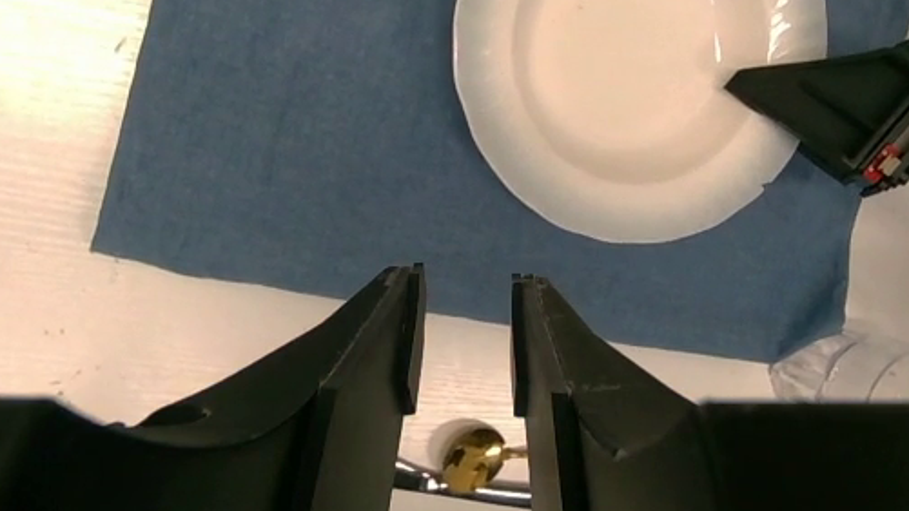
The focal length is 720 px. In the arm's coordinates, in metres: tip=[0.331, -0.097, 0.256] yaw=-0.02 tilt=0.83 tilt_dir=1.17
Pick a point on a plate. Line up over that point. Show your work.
Plate: at (619, 38)
Where the gripper would land: (305, 184)
Error right in the picture ≈ 0.170 m
Error up in the picture ≈ 0.079 m
Picture right, in the arm's axes = (cos(yaw), sin(yaw)) = (cos(-0.02), sin(-0.02)) = (1.000, -0.020)
Picture up, in the arm's axes = (-sin(yaw), cos(yaw)) = (0.020, 1.000)
Move = error right · picture right + error up · picture up = 0.170 · (1.000, -0.020) + 0.079 · (0.020, 1.000) = (0.172, 0.076) m
Target = tip + move = (0.331, -0.097) + (0.172, 0.076) = (0.503, -0.021) m
Length of the move = √(0.172² + 0.076²) = 0.188 m
Lined up to begin with (within 0.02 m)? 0.188 ≥ 0.02, so no
